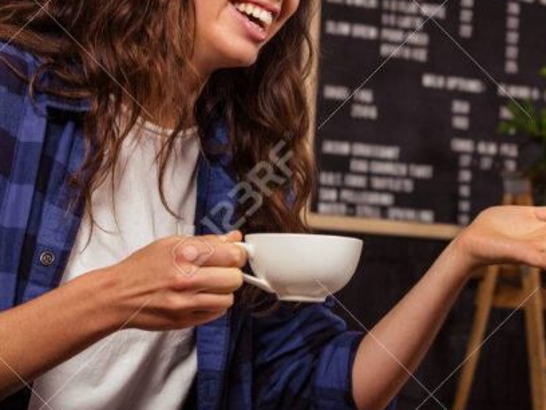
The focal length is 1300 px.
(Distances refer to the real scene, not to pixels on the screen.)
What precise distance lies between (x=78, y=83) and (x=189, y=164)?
0.79 feet

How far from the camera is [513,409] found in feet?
16.6

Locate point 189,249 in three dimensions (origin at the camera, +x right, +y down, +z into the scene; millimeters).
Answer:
(-79, 43, 1262)

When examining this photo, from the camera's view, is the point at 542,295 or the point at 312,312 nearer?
the point at 312,312

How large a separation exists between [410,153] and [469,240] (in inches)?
131

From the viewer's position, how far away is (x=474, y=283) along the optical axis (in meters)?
4.86

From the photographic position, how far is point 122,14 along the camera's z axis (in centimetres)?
183

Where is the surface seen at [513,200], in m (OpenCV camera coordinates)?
(0.83, -0.02, 4.47)

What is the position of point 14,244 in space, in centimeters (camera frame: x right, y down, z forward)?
(-31, 5, 162)

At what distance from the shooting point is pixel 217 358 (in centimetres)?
173

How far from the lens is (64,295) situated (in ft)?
4.43

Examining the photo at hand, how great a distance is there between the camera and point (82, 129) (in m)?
1.72

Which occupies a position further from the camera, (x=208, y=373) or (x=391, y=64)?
(x=391, y=64)

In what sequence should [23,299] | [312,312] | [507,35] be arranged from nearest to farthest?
[23,299], [312,312], [507,35]

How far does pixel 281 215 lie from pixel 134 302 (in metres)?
0.63

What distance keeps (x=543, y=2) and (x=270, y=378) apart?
3708mm

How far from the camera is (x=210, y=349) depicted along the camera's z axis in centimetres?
173

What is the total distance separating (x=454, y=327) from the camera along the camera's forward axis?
16.1ft

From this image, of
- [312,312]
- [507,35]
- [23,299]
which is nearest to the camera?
[23,299]

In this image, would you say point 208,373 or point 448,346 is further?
point 448,346

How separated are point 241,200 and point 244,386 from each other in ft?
0.90

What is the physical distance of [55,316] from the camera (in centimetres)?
135

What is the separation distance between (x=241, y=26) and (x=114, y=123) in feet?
0.82
